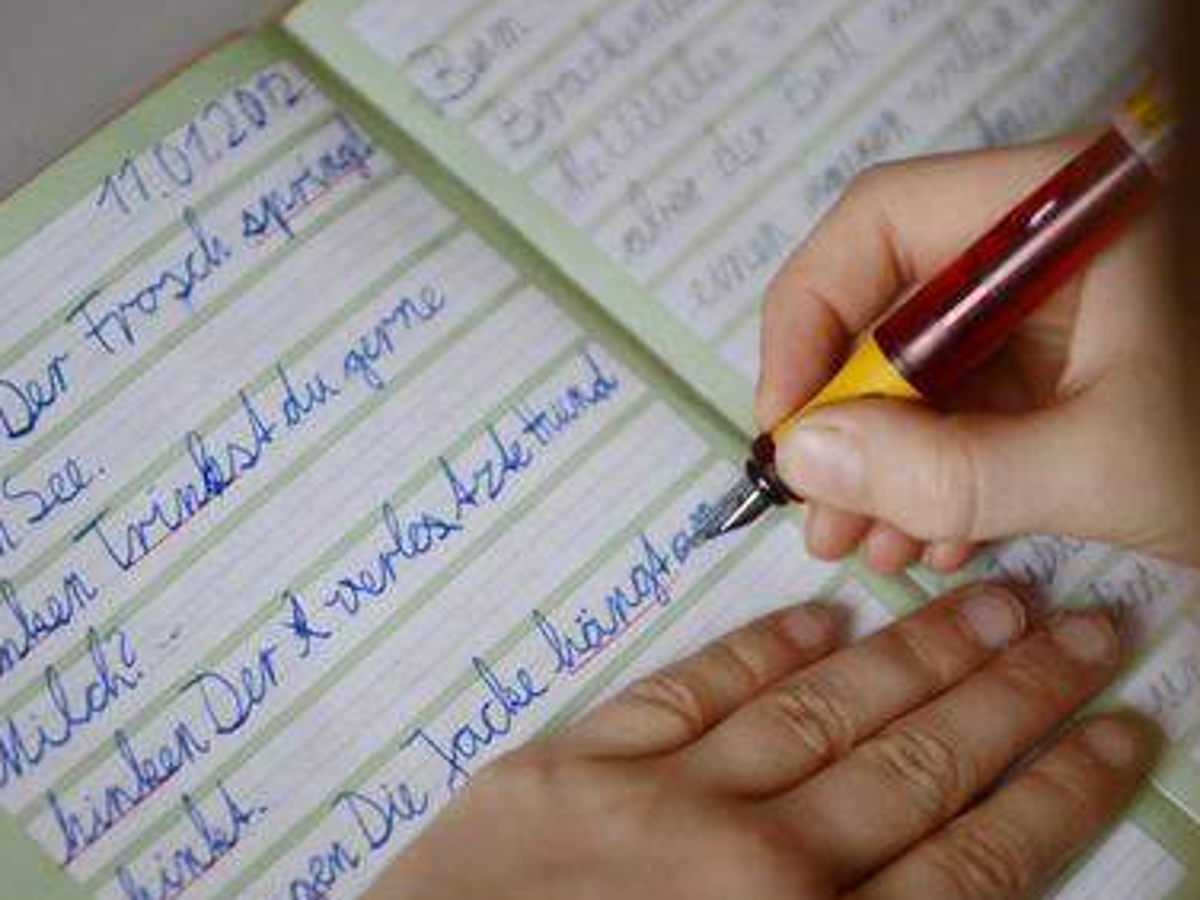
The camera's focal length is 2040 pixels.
1. How far is the spot at pixel (620, 269) to the red pen barrel at (1016, 266), in cm? Format: JSON
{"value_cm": 6}
2. How far is the yellow pen grip at (856, 381) to the spot at pixel (911, 649), in cm? Format: JSON
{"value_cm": 4}
3. How far is the spot at pixel (710, 394) to the spot at pixel (397, 346), in cm? Format: JSON
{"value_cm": 5}
4. How far into the scene is the red pen barrel, counting from the camera, in cm? Format: JSON
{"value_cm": 28}
